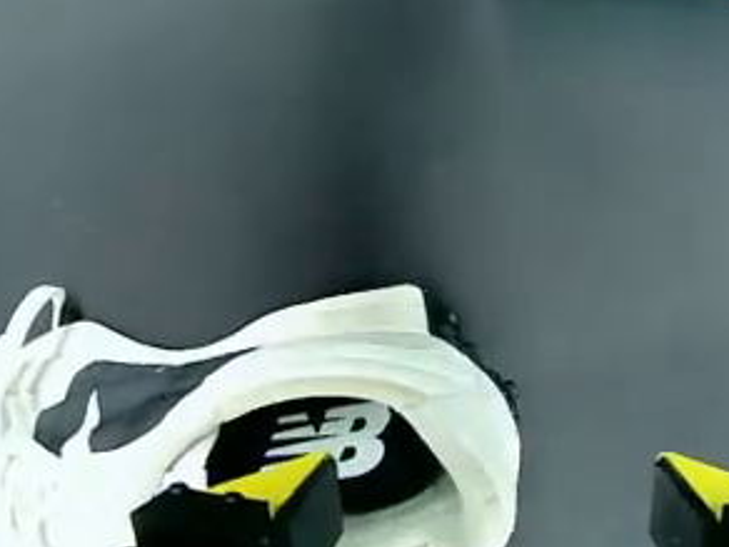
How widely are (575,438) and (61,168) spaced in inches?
11.34

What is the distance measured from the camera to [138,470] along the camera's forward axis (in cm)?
13.8

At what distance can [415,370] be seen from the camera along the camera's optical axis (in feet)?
0.523

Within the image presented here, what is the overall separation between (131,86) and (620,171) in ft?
0.784

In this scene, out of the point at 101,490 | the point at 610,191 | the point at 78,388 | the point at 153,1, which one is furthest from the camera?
the point at 610,191

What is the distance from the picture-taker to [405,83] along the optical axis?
0.731 ft

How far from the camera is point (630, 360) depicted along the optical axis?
246 millimetres

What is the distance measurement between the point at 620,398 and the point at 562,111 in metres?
0.153

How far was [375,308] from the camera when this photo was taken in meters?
0.221

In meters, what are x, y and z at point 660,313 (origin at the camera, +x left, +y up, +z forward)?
(-0.155, -0.022, 0.245)

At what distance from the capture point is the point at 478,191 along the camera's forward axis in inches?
9.07

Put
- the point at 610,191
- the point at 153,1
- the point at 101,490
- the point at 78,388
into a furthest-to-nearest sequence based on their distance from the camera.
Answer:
the point at 610,191 > the point at 153,1 > the point at 78,388 > the point at 101,490

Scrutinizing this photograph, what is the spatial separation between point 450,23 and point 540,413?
19.4cm

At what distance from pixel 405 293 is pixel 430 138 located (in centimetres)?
6.9

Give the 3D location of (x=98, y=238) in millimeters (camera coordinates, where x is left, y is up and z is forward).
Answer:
(124, 15, 220)

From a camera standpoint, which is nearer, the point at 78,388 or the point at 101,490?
the point at 101,490

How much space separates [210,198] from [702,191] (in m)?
0.250

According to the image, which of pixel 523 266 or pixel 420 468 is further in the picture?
pixel 523 266

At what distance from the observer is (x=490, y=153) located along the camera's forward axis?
229mm

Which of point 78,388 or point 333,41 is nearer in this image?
point 78,388

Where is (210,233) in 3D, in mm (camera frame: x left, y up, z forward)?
(68, 17, 223)

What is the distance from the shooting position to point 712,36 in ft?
0.756

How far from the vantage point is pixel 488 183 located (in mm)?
230
